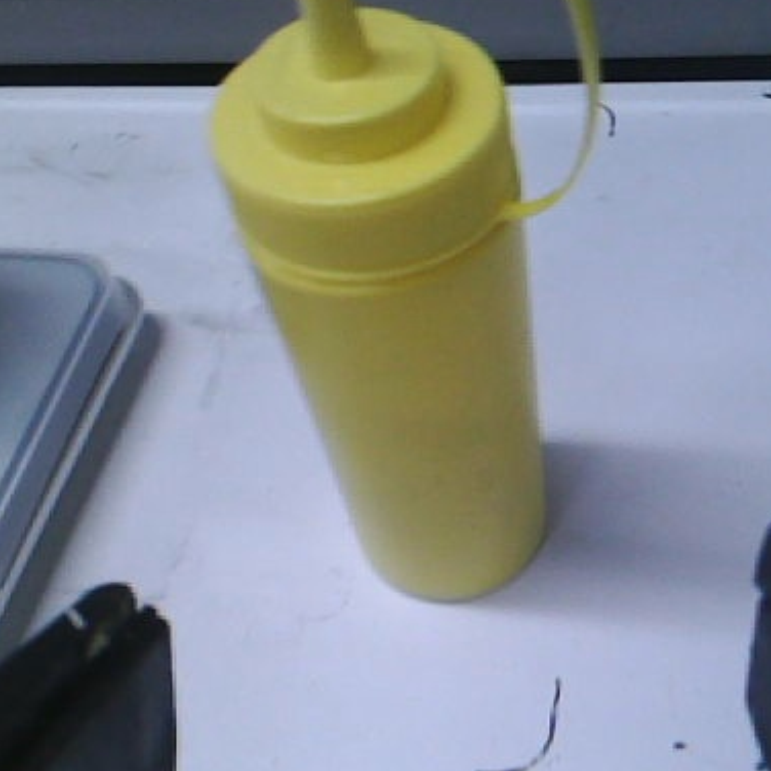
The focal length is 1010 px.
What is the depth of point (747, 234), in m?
0.394
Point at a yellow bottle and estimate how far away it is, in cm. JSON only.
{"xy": [359, 134], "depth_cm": 18.5}
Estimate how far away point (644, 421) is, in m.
0.345
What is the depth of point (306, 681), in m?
0.300
